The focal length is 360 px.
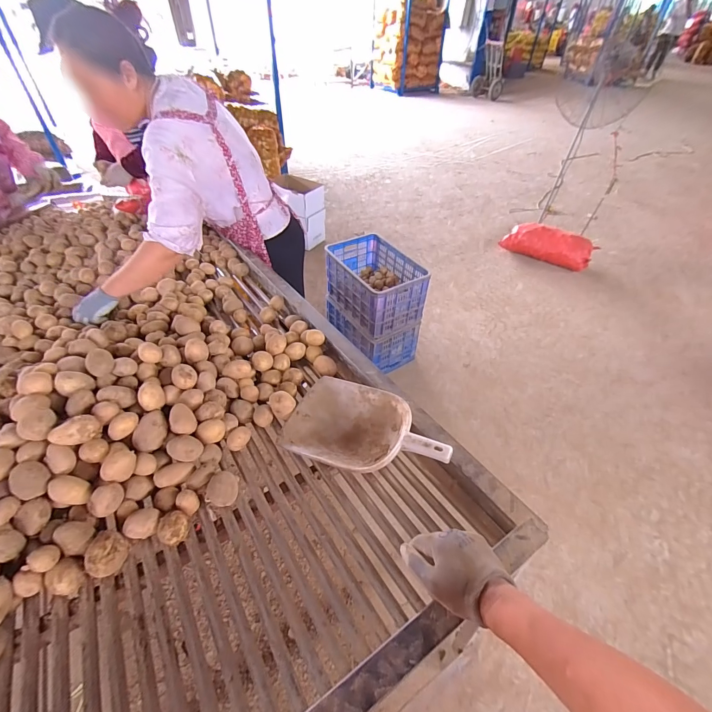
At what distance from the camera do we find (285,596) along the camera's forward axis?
1.718 ft

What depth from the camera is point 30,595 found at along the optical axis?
0.507m

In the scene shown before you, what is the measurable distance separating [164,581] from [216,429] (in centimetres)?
24.7

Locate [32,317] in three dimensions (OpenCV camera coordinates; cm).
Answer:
(-87.6, -10.3, 96.8)

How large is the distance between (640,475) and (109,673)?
199.1cm

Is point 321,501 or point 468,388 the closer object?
point 321,501

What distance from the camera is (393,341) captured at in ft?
6.199

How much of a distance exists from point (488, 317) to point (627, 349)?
83.0cm

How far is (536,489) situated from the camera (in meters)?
1.540

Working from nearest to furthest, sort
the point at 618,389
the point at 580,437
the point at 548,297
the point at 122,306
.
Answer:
1. the point at 122,306
2. the point at 580,437
3. the point at 618,389
4. the point at 548,297

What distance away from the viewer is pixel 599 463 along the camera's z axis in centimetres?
166.0

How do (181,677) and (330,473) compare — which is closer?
(181,677)

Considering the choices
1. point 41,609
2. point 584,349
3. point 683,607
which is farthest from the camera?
point 584,349

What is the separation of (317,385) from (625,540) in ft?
4.948

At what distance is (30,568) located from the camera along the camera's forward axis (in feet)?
1.636

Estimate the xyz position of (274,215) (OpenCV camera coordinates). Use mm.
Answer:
(-282, -484, 1236)

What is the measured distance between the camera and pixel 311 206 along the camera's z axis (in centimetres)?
268.6

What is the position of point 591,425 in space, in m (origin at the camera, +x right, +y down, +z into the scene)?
(1.183, 0.350, 1.796)

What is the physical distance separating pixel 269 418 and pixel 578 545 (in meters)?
1.411

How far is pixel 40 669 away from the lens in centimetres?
47.4

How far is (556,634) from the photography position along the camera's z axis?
0.356 metres

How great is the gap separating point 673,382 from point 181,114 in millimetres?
2567
